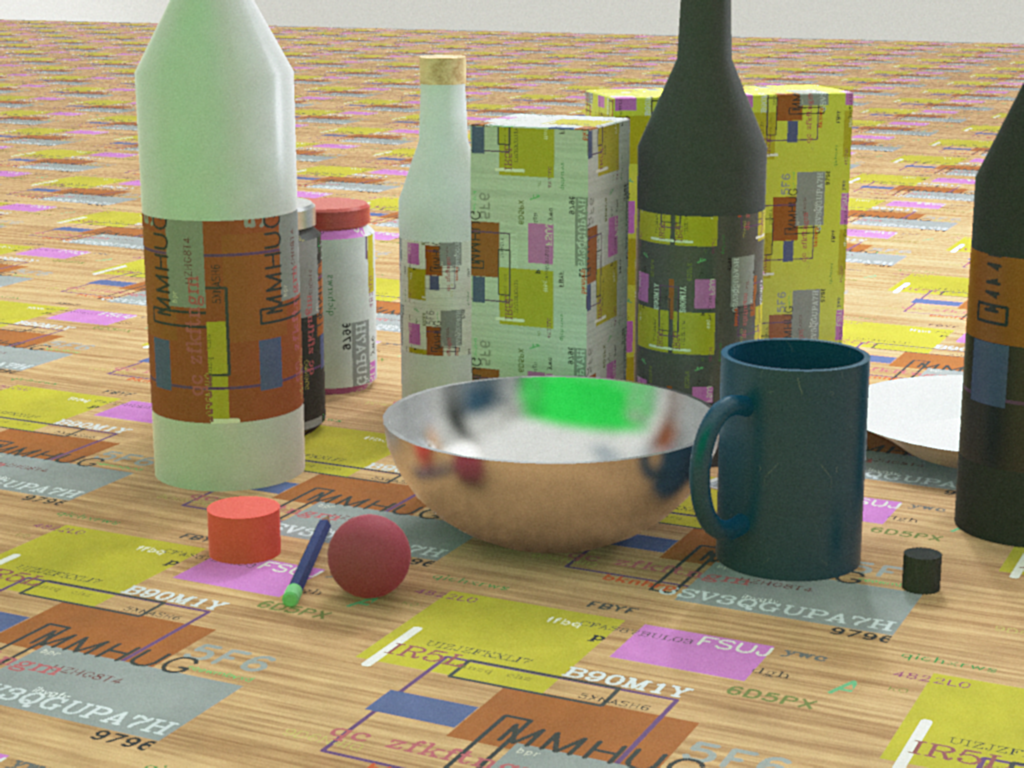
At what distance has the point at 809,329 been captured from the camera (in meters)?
1.222

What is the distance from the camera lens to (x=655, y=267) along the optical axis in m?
1.053

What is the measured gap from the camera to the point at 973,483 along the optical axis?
942 millimetres

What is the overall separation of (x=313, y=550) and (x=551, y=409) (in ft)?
0.614

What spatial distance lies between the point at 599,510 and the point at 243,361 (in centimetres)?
24.7

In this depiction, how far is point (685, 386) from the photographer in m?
1.059

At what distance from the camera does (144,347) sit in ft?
4.539

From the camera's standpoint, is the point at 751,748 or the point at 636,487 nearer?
the point at 751,748

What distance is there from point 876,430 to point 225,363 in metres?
0.392

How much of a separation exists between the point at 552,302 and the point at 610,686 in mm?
325

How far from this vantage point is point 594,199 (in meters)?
1.019

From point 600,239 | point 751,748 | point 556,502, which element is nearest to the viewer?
point 751,748

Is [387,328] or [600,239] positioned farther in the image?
[387,328]

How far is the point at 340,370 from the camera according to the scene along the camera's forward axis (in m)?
1.231

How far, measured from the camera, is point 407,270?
1.176 m

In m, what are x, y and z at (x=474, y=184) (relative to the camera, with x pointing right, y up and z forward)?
(-0.022, 0.115, 1.036)

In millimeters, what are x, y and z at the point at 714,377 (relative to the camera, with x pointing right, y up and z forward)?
(119, 4, 1057)
